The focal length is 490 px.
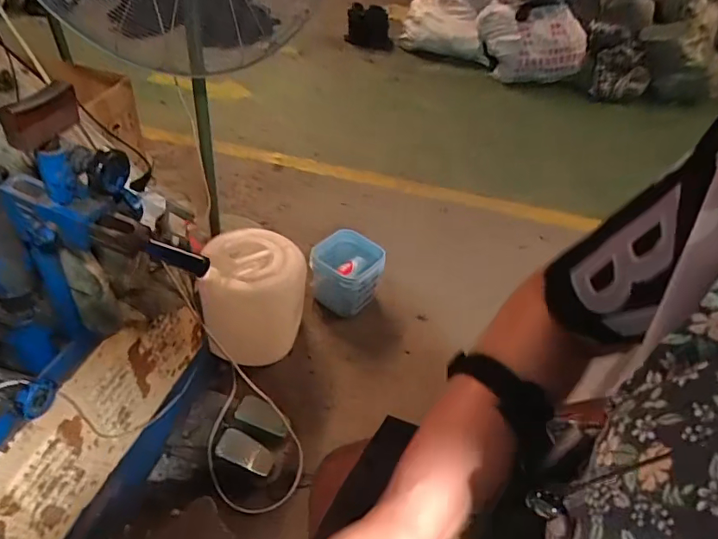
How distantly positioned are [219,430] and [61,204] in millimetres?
846

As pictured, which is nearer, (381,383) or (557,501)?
(557,501)

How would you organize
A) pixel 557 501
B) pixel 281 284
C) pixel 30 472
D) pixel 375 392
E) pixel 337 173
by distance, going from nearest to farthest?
pixel 557 501 < pixel 30 472 < pixel 281 284 < pixel 375 392 < pixel 337 173

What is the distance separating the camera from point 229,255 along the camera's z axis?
1395mm

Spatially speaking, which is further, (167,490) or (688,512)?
(167,490)

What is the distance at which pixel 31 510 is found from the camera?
78.7cm

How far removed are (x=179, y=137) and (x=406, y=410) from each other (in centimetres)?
174.4

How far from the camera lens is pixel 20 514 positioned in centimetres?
76.6

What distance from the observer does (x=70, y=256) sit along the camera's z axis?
0.738 meters

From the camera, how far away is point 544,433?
1.172 ft

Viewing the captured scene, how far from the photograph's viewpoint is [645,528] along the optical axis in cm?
19.9

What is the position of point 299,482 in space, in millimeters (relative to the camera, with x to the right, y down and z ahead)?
(-154, 549, 1273)

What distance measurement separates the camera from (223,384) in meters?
1.378

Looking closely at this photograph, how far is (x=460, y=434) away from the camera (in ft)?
1.065

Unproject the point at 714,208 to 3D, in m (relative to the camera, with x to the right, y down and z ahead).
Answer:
(0.145, -0.025, 0.206)

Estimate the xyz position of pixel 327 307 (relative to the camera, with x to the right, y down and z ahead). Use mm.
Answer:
(-110, 132, 1694)

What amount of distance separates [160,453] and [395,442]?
907 mm

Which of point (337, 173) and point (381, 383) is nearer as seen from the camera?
point (381, 383)

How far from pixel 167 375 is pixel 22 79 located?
25.42 inches

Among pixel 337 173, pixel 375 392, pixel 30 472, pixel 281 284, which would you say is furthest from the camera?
pixel 337 173

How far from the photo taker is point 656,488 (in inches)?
7.96

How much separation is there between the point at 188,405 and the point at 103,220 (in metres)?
0.838

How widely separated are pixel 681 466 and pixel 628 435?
33mm
